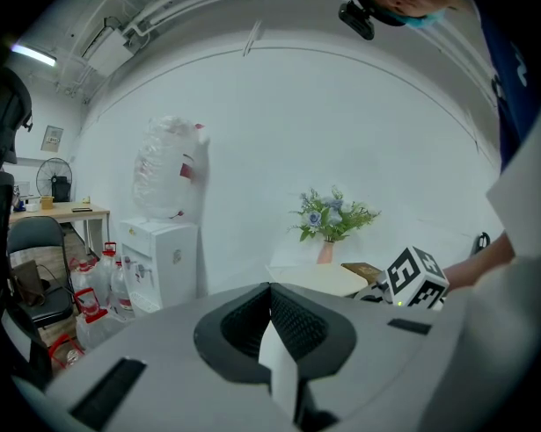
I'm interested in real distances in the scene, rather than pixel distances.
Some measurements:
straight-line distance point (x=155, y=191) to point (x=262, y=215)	19.7 inches
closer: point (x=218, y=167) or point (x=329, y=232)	Point (x=329, y=232)
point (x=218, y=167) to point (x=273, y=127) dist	14.2 inches
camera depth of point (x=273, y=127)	24.8 inches
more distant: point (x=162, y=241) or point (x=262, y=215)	Point (x=262, y=215)
